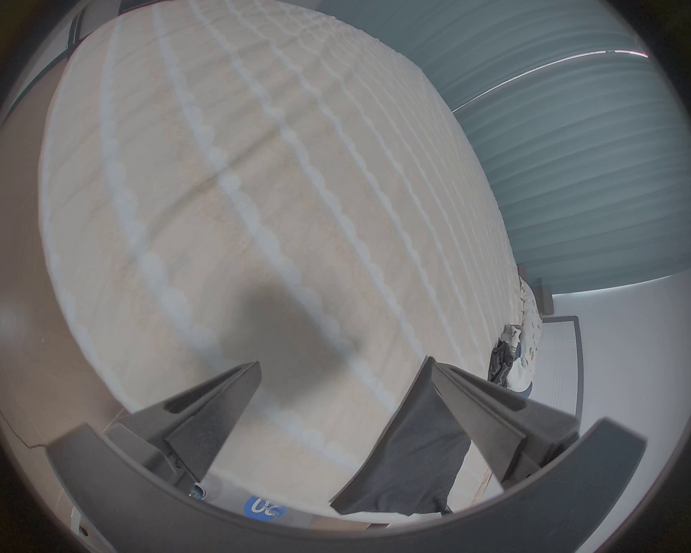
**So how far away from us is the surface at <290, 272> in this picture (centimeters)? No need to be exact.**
14 cm.

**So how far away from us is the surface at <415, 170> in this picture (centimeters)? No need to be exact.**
28 cm.

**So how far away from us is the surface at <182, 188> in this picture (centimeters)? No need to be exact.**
10 cm.

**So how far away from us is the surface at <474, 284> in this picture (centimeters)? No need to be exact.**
37 cm.

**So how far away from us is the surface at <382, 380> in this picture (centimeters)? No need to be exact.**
18 cm.

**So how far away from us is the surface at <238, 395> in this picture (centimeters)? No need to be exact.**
7 cm.

